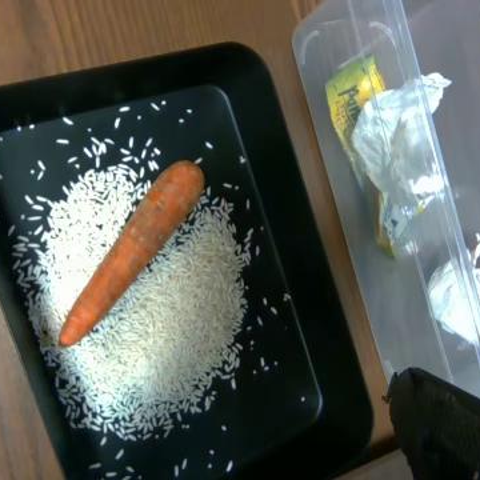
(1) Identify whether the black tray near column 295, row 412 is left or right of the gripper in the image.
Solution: Right
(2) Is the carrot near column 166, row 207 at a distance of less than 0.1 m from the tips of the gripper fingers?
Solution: No
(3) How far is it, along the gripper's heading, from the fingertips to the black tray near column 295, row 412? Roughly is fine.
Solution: 0.15 m
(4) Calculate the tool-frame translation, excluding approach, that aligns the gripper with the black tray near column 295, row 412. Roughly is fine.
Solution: Right by 0.08 m / down by 0.17 m
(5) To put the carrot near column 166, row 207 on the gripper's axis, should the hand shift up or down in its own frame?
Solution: Down
